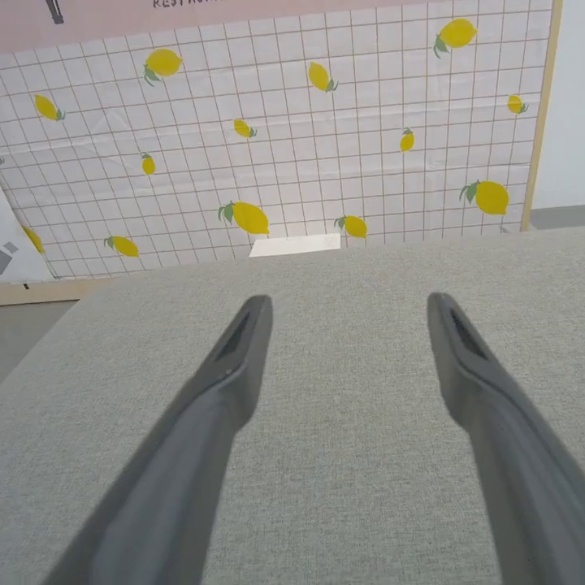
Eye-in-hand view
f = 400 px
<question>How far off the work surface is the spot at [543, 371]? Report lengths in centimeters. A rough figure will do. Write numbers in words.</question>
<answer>Zero centimetres</answer>
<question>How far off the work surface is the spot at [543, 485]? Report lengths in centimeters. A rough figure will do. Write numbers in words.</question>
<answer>Sixteen centimetres</answer>
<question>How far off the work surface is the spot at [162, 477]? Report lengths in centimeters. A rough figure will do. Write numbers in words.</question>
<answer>Seventeen centimetres</answer>
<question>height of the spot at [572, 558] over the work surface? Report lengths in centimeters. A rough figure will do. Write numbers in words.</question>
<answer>Sixteen centimetres</answer>
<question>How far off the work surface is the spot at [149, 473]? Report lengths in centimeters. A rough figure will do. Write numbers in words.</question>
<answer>Seventeen centimetres</answer>
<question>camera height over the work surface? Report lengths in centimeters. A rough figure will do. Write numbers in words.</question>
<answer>Twenty-three centimetres</answer>
